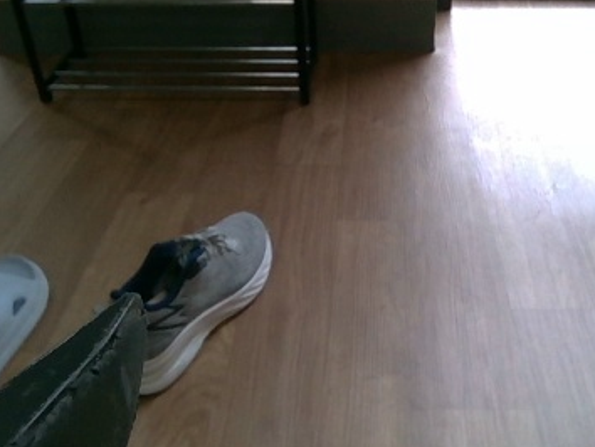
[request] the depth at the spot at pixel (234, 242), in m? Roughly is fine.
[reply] 0.79 metres
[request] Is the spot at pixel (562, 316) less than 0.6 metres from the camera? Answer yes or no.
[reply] No
